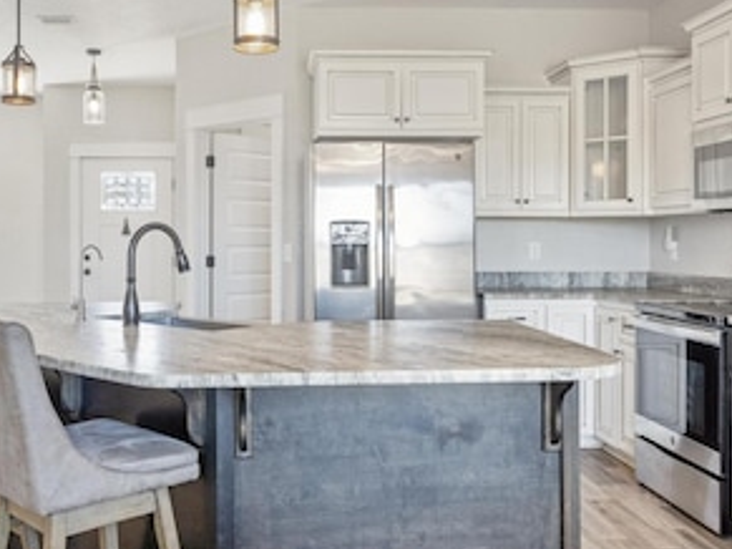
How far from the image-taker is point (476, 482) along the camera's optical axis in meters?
2.30

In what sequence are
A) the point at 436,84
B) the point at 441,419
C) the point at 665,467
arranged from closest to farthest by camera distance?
the point at 441,419 < the point at 665,467 < the point at 436,84

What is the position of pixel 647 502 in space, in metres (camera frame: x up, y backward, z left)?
(-1.01, -3.90, -1.25)

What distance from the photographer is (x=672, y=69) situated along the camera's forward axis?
4.42 metres

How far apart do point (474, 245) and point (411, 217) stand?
1.24 feet

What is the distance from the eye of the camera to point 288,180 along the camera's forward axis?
5062 mm

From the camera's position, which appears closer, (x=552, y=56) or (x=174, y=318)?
(x=174, y=318)

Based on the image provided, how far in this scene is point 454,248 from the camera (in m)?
4.60

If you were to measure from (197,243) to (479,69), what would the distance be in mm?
2312

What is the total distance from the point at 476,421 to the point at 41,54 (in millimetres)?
5149

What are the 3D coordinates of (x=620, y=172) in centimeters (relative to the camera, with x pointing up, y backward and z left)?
(58, -484, -143)

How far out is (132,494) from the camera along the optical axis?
2.05 m

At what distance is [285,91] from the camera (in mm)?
5087

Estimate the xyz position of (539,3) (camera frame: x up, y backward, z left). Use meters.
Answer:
(1.65, -5.12, -1.05)

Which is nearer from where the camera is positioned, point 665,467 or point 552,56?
point 665,467

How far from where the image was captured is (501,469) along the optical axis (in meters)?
2.31

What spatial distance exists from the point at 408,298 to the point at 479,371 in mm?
2596

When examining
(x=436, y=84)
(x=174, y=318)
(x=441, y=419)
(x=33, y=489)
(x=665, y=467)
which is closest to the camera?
(x=33, y=489)

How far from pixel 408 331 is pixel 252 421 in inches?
27.4

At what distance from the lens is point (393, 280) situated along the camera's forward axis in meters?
4.56

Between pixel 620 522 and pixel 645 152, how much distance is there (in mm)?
2069

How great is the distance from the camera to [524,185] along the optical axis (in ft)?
16.3

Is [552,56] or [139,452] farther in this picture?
[552,56]
